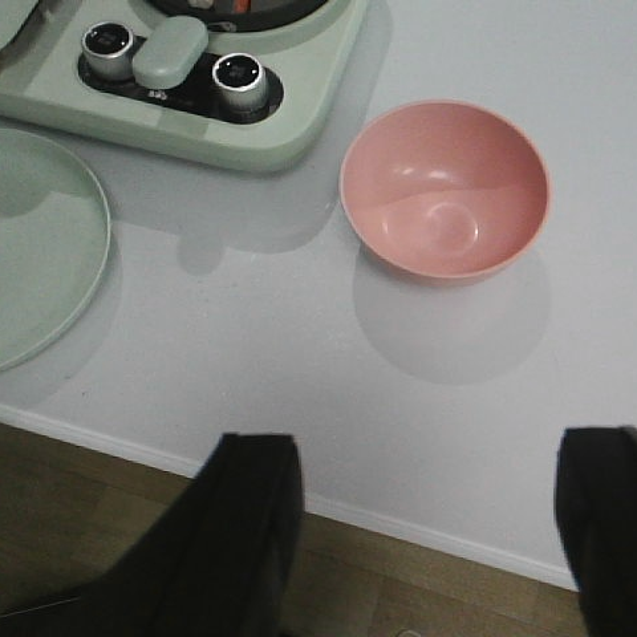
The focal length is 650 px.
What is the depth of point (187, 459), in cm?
39.1
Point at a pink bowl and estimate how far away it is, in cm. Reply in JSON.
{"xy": [445, 189], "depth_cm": 45.3}
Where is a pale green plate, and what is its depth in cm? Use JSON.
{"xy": [53, 219], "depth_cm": 43.9}
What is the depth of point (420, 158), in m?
0.454
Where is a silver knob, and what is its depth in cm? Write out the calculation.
Position in the image: (239, 76)
Edge pixels: (240, 53), (240, 112)
Size in the image = 112 - 53 = 59 px
True size: about 3.6 cm
Distance from the camera = focal length * true size / size in the image = 650 * 3.6 / 59 = 39.7 cm
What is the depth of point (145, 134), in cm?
42.2
